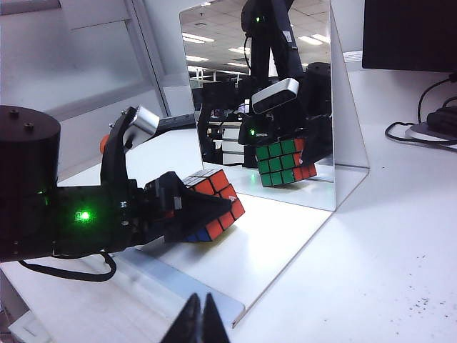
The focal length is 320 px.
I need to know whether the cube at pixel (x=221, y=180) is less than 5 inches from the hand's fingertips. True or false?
false

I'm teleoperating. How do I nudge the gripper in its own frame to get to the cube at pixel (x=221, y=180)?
0.3 inches to the left; 4.1 inches down; 8.6 inches forward

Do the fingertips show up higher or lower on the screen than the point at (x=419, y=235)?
lower

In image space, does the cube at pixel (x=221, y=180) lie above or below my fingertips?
above

